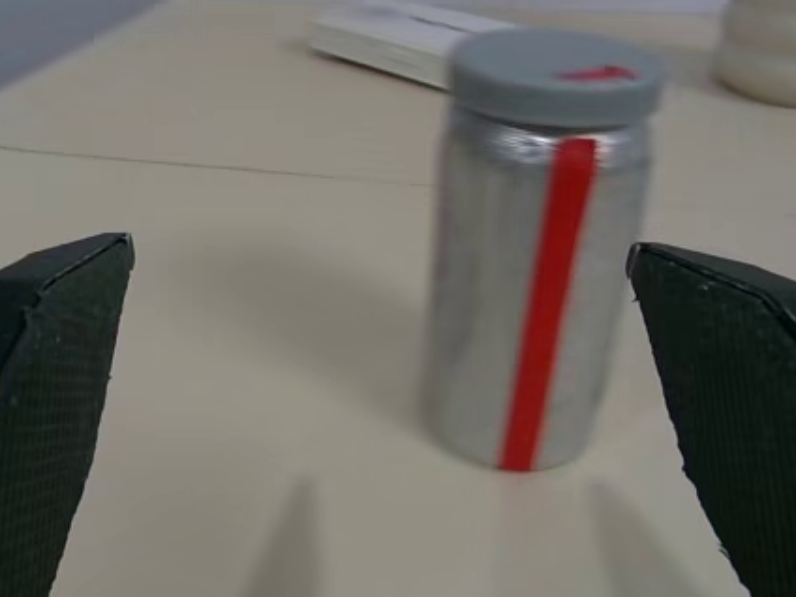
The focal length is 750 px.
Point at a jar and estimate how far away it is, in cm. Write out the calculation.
Location: (534, 306)
Edges: (496, 467), (563, 32)
Apparent span = sqrt((563 - 496)^2 + (467 - 32)^2) = 440 px
Real span ≈ 12.3 cm
Distance = focal length * real span / apparent span = 750 * 12.3 / 440 = 21.0 cm
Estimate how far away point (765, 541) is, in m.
0.07
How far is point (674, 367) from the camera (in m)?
0.09
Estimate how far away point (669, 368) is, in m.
0.09
